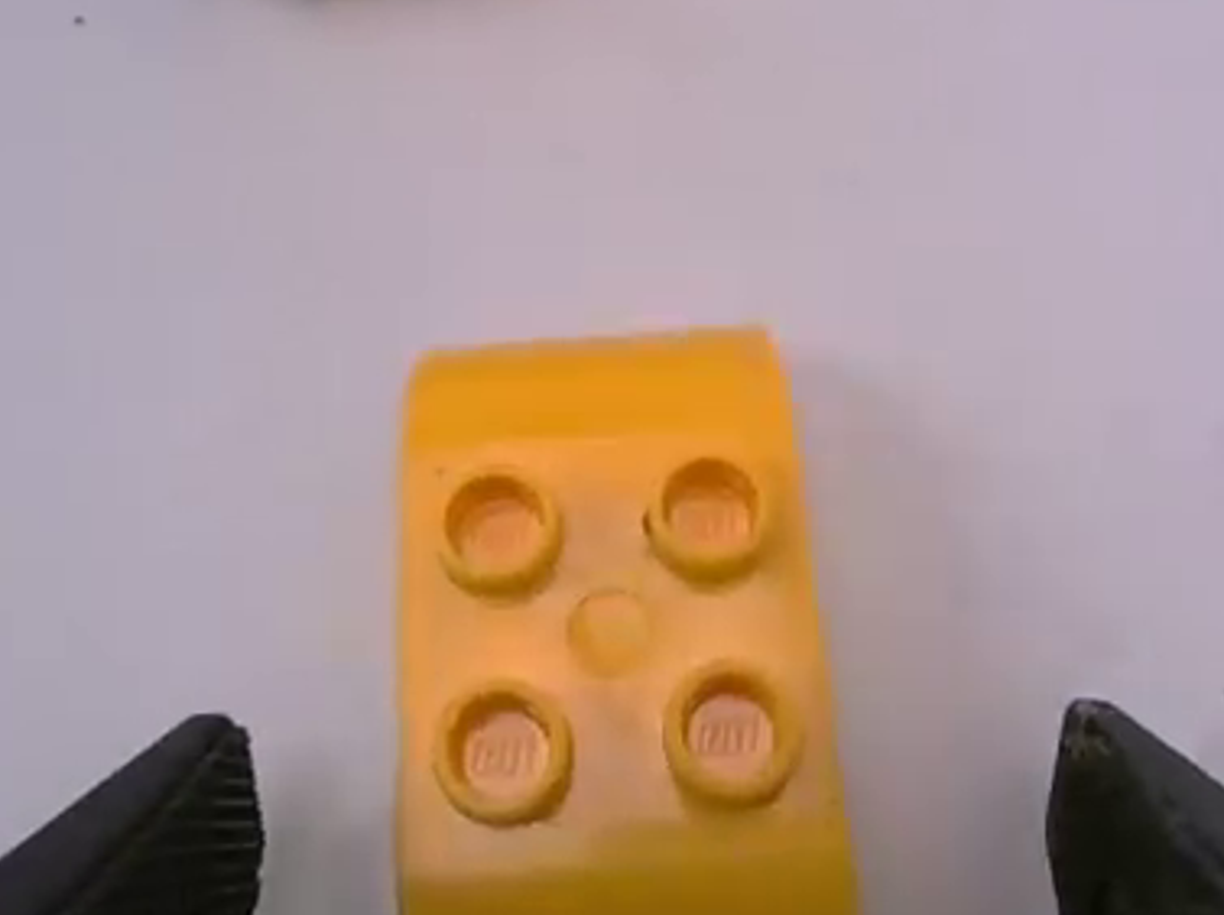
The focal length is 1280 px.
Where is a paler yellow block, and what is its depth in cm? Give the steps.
Pixel: (624, 851)
Endpoints: (404, 718), (829, 701)
Size in the image = √((829 − 404)² + (718 − 701)²) = 425 px
Actual size ≈ 3.0 cm
Depth = focal length × actual size / size in the image = 1280 × 3.0 / 425 = 9.0 cm
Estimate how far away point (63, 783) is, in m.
0.109
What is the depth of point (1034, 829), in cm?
10.7
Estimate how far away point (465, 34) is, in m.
0.146
